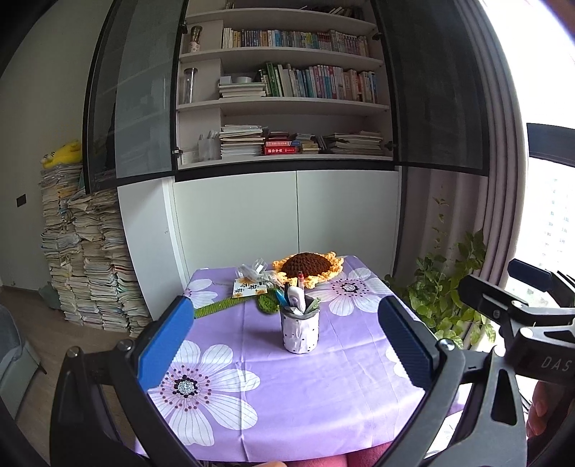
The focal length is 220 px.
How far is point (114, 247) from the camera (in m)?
0.845
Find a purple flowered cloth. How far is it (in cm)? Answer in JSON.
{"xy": [287, 388], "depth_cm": 30.5}
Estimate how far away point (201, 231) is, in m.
0.895
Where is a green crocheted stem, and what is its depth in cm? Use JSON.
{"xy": [219, 307], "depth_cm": 51.1}
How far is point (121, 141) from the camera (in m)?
0.641
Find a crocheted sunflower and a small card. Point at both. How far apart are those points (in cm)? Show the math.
Crocheted sunflower: at (307, 266), depth ≈ 58.4 cm
Small card: at (247, 287), depth ≈ 56.8 cm
Gap across the image ≈ 16.8 cm
Depth gap = 58.4 − 56.8 = 1.6 cm
Distance = √(gap across the image² + depth gap²) = √(16.8² + 1.6²) = 16.9 cm
